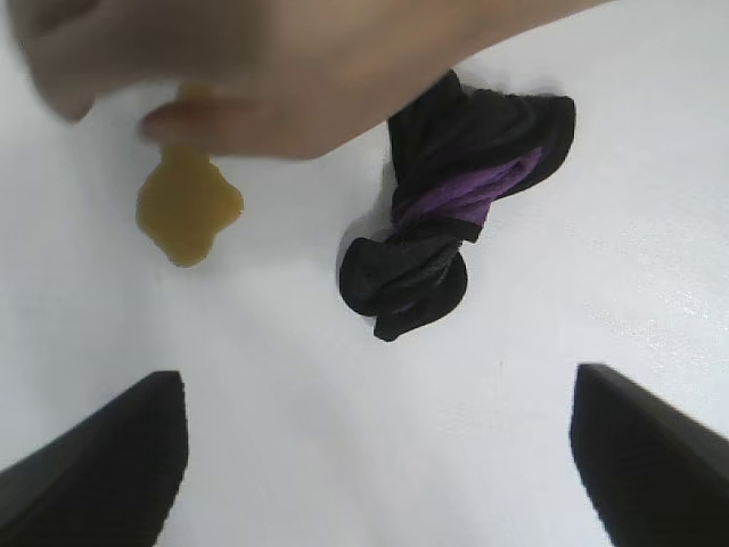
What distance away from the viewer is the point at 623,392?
0.339ft

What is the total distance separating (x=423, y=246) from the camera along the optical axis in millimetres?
241

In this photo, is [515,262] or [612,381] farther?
[515,262]

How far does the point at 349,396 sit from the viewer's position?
0.29m

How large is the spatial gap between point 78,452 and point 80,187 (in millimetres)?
239

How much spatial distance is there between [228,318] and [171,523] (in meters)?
0.11

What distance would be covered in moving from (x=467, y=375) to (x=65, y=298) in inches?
8.08

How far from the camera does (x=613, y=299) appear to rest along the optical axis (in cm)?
26.7

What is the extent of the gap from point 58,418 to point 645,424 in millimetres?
300

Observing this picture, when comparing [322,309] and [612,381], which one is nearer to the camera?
[612,381]

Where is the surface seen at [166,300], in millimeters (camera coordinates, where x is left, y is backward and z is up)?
(101, -293, -20)

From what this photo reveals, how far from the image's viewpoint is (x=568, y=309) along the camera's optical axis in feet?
0.89

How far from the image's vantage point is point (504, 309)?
273mm

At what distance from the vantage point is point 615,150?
262 mm

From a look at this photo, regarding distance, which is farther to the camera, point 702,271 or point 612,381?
point 702,271

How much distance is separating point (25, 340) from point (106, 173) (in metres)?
0.10

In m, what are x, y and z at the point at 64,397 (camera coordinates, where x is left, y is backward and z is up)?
(0.157, -0.304, -0.070)

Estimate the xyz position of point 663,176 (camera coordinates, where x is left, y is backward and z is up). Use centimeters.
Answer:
(-13.0, -26.0, 3.7)

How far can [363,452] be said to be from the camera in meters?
0.29

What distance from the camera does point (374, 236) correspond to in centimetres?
27.7

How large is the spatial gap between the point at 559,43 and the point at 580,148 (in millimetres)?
47
